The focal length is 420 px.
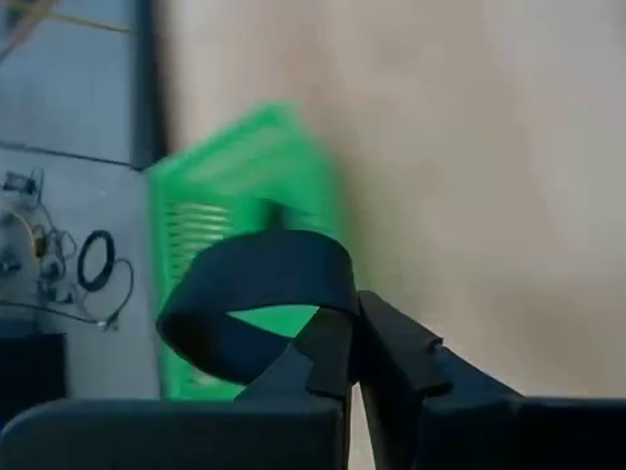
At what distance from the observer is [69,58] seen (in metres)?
2.185

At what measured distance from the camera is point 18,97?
250.5cm

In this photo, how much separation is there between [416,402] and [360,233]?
17.8 cm

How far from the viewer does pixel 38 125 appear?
2338mm

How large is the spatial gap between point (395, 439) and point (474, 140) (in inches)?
6.59

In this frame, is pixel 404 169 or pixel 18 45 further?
pixel 18 45

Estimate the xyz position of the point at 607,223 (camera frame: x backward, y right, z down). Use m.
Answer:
(-0.172, 0.122, -0.005)

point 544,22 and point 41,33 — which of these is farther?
point 41,33

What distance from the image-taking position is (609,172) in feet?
0.567

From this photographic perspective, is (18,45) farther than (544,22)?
Yes

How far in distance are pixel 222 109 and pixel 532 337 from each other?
0.253 meters

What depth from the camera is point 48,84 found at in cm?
229.2

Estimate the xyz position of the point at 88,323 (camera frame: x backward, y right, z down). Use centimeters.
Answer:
(-192.7, -102.4, 40.1)

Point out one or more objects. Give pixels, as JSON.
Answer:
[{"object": "wide black rubber band", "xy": [254, 282]}]

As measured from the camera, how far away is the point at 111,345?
1.804 m

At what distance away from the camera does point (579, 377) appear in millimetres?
173

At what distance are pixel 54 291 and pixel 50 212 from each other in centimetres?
41.6

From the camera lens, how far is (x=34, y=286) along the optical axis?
226.4 centimetres
